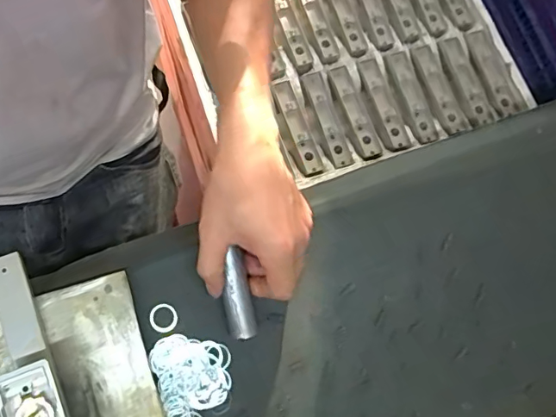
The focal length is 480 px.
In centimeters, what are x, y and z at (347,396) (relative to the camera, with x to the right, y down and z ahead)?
(5.8, 17.0, 46.2)

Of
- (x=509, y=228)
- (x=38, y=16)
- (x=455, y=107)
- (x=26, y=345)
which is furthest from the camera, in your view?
(x=455, y=107)

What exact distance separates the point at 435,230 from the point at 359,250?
0.277 ft

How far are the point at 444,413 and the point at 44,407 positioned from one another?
1.177 feet

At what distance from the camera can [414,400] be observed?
18.93 inches

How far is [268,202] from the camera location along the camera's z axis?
38.4 centimetres

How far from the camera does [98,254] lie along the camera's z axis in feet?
1.47

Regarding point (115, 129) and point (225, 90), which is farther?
point (115, 129)

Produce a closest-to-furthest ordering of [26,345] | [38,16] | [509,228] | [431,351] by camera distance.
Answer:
[38,16] < [26,345] < [431,351] < [509,228]

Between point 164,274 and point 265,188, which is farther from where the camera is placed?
point 164,274

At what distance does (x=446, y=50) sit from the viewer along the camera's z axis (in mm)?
842

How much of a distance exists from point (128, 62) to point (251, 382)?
1.124 feet

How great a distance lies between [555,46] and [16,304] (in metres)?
1.08

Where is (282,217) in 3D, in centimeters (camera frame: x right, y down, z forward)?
(0.0, 0.7, 38.7)

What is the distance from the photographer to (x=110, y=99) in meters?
0.49

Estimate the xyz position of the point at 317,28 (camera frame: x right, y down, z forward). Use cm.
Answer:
(5.7, -28.9, 79.2)

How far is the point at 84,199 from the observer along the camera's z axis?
20.35 inches

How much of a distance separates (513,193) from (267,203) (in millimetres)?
303

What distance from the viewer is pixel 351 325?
0.47 m

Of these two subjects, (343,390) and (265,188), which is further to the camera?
(343,390)

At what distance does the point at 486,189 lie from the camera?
55.2 centimetres

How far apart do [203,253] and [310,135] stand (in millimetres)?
403

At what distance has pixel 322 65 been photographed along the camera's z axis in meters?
0.78
